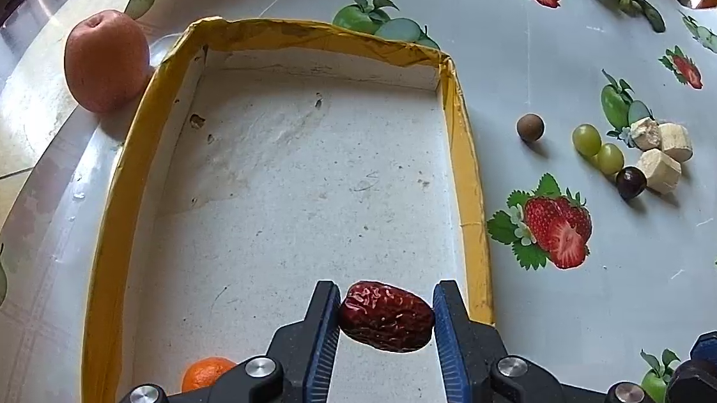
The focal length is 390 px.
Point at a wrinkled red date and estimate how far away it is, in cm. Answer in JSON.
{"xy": [385, 318], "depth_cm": 10.9}
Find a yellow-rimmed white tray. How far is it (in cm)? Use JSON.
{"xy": [289, 154], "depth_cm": 24.5}
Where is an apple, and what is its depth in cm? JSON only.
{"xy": [108, 70], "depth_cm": 20.7}
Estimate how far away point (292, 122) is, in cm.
25.6
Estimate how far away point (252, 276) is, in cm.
20.4
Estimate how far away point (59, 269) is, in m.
0.180
